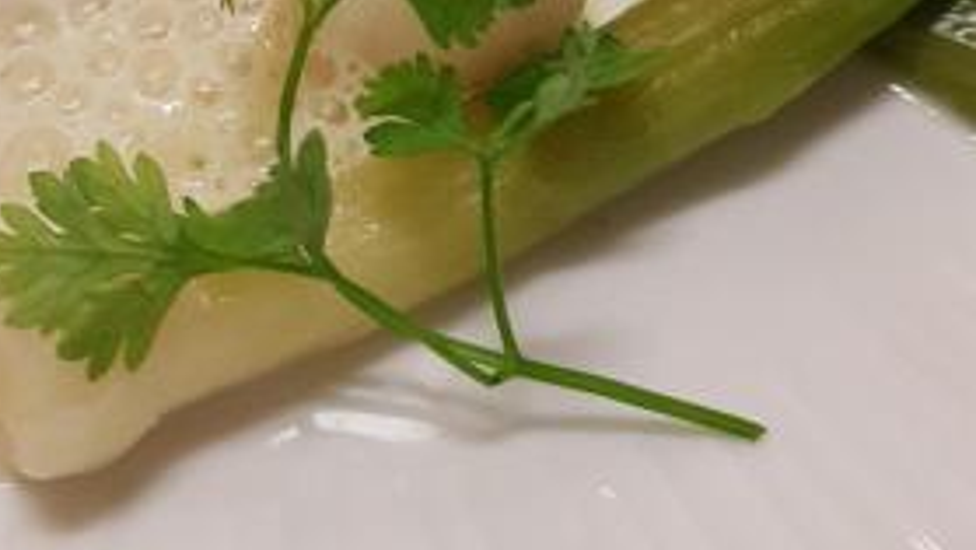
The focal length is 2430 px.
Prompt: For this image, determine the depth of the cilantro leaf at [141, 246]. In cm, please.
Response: 18.1 cm

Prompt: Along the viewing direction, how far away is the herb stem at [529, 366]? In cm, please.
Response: 18.5 cm

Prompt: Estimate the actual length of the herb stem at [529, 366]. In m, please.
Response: 0.036 m

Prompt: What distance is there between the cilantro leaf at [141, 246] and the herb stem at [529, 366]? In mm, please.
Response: 31 mm

